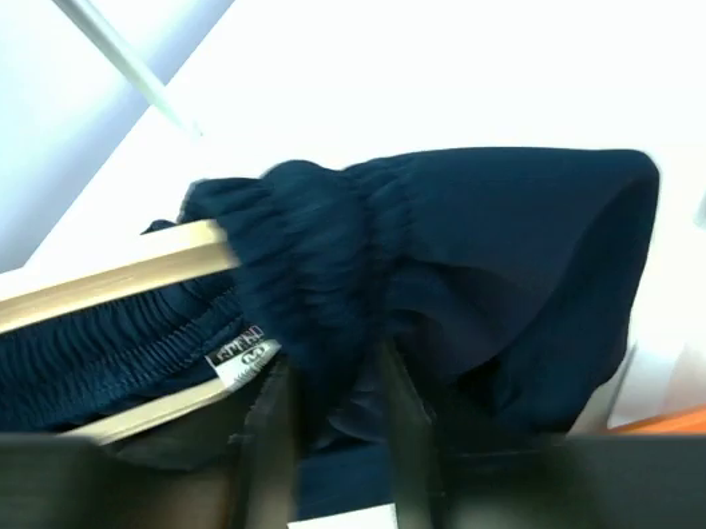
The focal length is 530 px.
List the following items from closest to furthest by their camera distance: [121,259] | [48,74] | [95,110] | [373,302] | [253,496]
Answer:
[253,496]
[121,259]
[373,302]
[48,74]
[95,110]

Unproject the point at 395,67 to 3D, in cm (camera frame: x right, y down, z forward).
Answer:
(4.8, -22.4, 60.2)

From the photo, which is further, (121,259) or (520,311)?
(520,311)

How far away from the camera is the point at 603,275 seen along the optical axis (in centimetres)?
17.9

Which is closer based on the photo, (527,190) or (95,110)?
(527,190)

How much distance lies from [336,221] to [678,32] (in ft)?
1.807

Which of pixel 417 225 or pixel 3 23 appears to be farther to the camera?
pixel 3 23

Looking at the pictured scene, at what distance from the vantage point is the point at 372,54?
2.032ft

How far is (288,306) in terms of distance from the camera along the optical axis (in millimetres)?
121

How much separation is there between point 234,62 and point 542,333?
0.600 metres

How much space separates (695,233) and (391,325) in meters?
0.402

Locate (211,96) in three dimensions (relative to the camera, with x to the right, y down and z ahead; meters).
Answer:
(-0.178, -0.211, 0.663)

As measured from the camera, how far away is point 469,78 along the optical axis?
0.566 meters

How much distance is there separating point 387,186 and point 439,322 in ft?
0.143

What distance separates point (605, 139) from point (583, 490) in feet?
1.736

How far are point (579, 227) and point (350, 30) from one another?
1.867 feet

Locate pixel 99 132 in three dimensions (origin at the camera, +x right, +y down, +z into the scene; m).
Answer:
(-0.350, -0.182, 0.719)

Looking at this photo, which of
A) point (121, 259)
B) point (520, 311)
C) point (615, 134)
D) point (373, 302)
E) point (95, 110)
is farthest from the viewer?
point (95, 110)

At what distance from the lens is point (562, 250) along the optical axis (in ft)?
0.498

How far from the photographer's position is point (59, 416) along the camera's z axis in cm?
16.4

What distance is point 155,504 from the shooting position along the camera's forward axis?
46 mm

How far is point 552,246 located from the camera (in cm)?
14.9

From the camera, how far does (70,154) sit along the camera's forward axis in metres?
0.703
